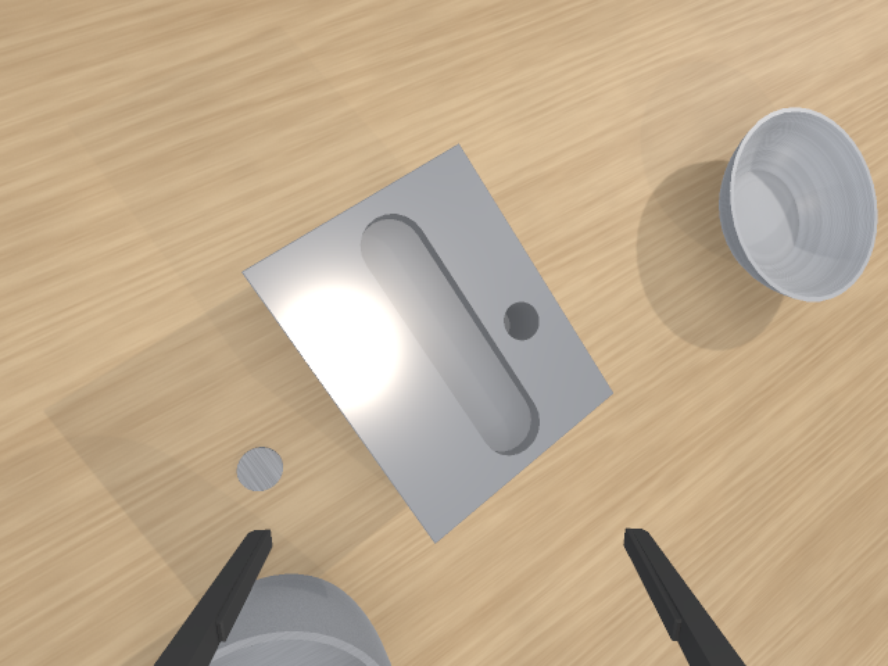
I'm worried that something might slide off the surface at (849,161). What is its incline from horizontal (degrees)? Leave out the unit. 65
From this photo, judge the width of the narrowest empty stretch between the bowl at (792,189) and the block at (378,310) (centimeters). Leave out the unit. 15
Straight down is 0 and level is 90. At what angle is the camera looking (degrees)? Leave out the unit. 16
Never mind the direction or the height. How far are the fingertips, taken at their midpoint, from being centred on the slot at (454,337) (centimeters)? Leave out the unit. 6
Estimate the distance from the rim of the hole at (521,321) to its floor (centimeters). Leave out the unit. 4
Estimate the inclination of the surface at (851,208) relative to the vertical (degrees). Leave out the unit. 32
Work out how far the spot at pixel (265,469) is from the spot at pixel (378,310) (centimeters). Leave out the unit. 12
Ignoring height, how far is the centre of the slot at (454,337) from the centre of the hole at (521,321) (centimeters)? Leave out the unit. 4
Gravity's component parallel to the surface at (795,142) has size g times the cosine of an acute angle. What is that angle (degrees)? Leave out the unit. 38
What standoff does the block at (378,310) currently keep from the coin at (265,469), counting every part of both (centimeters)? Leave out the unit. 4
